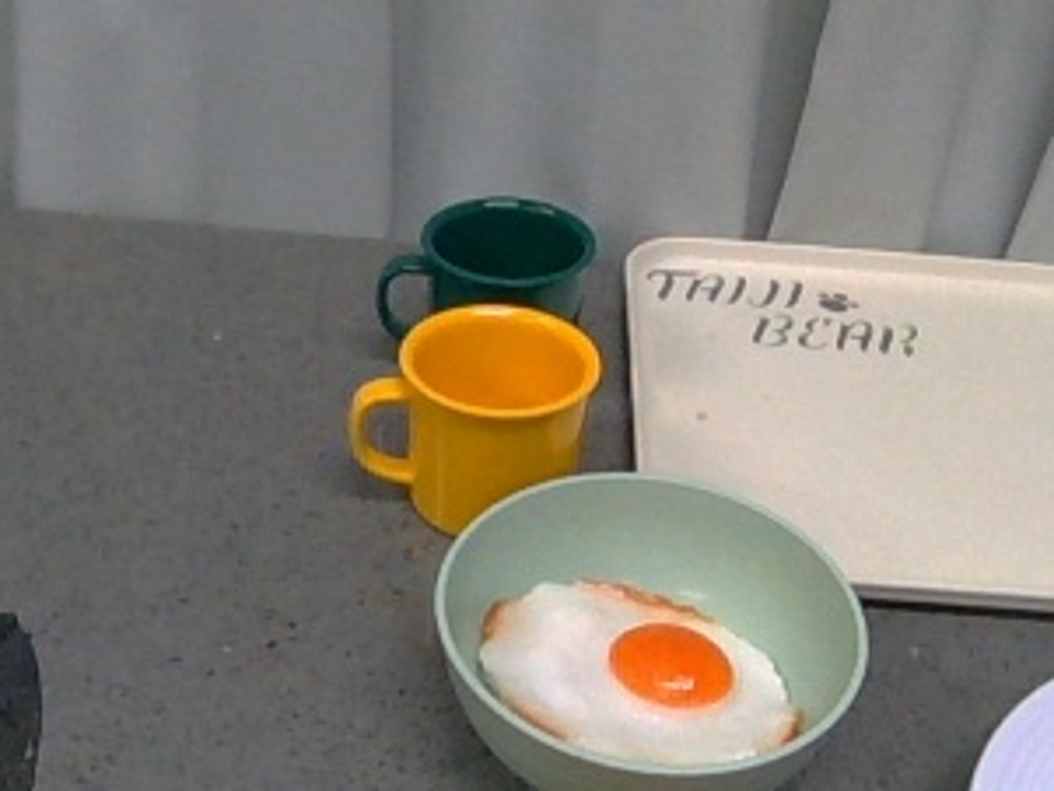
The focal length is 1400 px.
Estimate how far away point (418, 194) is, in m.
0.748
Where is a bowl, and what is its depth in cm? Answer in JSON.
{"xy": [681, 540], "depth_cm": 49.2}
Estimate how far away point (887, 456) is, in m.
0.610
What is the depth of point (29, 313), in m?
0.682
